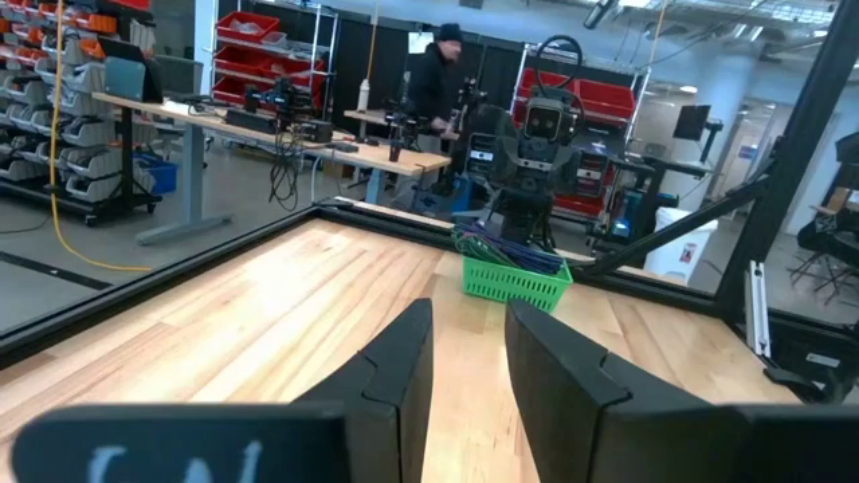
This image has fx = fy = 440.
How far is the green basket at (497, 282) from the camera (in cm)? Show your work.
Physical size ~ 13.7 cm
Opposite edges: (463, 281), (565, 289)
Size in pixels = sqrt((565 - 463)**2 + (289 - 281)**2) = 102 px
Distance from the camera = focal length * physical size / size in pixels = 440 * 13.7 / 102 = 59.1 cm
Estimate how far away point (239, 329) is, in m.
0.42
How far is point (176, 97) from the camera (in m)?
2.42
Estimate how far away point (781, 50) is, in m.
4.23
